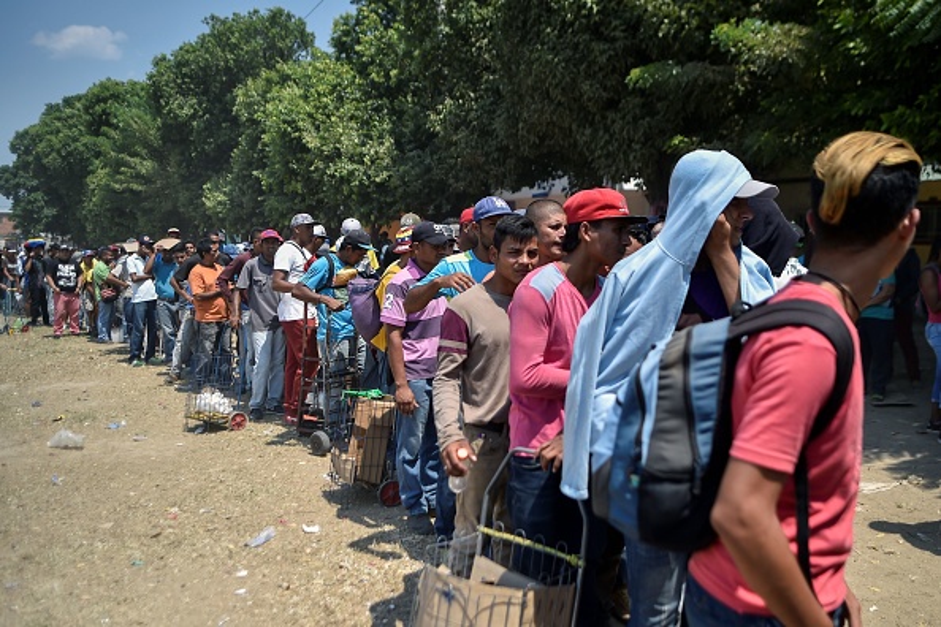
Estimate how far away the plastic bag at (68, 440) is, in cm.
774.6
